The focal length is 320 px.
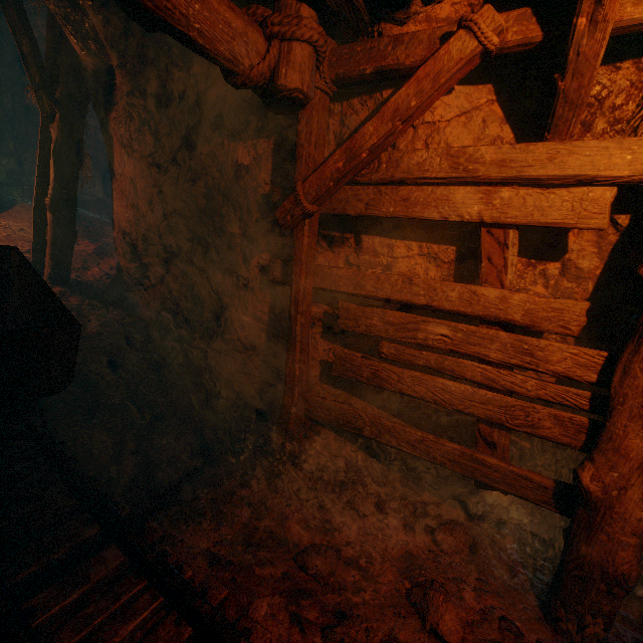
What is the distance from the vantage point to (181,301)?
4816 millimetres

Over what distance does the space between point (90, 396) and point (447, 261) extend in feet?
14.5

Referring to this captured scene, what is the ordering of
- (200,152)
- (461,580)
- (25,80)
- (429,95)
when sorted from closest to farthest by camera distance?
(429,95) < (461,580) < (200,152) < (25,80)

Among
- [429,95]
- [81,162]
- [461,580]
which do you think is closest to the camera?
[429,95]

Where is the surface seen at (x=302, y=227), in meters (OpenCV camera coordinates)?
(-0.17, -0.84, 2.86)

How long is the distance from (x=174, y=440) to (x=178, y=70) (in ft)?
14.2

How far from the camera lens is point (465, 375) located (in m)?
2.58

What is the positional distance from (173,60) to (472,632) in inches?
239

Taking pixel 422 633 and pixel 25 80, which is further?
pixel 25 80

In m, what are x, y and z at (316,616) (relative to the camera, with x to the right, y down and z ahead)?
(-0.03, 2.10, 2.29)

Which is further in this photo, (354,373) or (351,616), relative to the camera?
(354,373)

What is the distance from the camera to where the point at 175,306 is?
4.91 metres

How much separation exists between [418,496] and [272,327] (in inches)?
95.7

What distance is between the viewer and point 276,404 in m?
3.88

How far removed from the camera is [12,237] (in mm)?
6527

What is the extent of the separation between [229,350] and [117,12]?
3847mm

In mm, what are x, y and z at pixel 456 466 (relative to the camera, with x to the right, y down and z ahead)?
(1139, 1223, 2709)

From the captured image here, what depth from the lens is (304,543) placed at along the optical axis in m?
2.89

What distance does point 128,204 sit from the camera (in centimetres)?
462

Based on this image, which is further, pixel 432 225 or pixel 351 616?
pixel 432 225

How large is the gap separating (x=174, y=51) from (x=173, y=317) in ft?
11.0

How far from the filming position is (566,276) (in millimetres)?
2580

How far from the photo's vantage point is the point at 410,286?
105 inches
